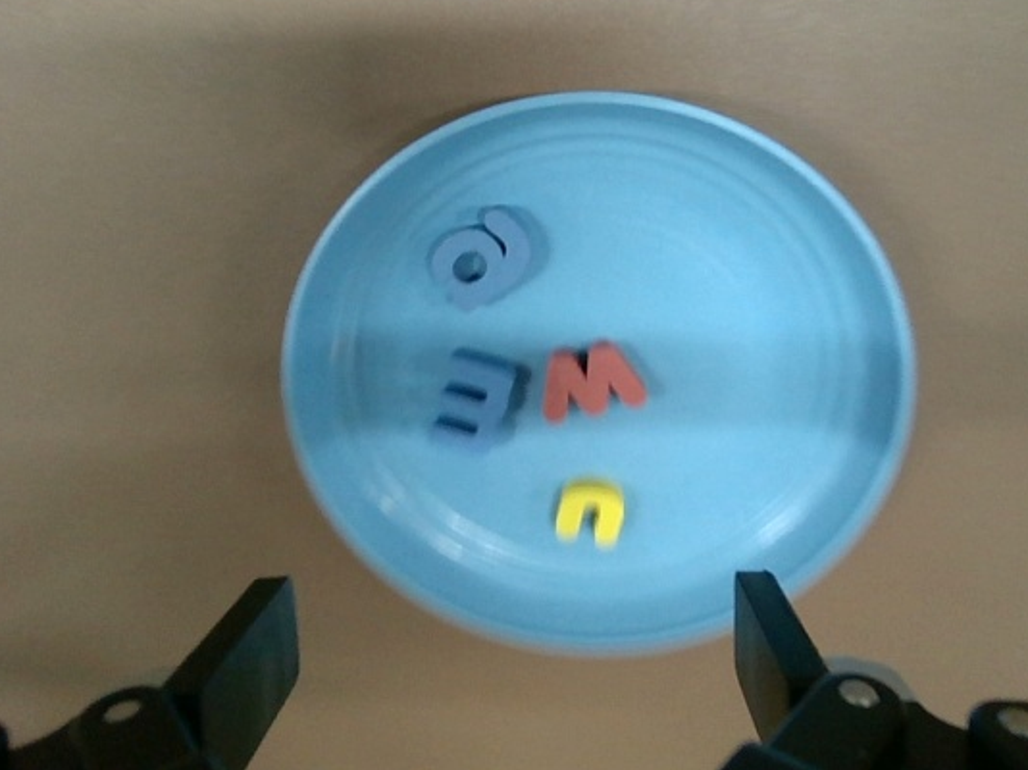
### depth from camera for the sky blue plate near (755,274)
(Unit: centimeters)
Maybe 23.5 centimeters.

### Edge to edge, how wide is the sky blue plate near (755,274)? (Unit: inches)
Roughly 7.7 inches.

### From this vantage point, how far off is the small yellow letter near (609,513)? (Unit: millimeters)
It's about 265 millimeters away.

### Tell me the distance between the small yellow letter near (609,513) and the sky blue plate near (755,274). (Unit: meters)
The distance is about 0.099 meters.

